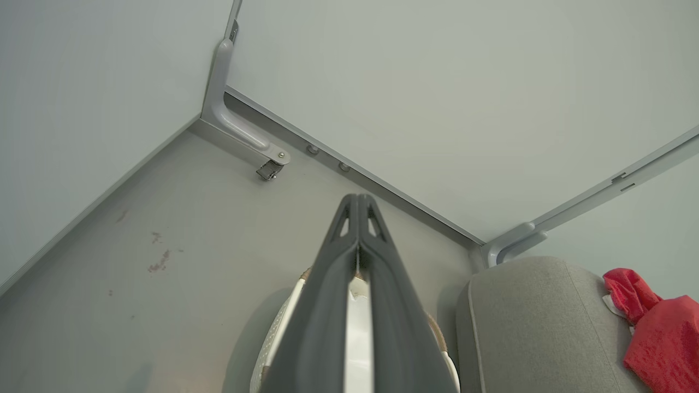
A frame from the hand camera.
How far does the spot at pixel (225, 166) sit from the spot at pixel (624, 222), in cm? 114.1 cm
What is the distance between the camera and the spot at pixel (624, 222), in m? 0.764 m
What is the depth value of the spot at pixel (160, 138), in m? 0.458 m
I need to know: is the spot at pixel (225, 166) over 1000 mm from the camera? no
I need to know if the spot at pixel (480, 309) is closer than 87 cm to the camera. yes
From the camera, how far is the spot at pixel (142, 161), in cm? 43.8 cm
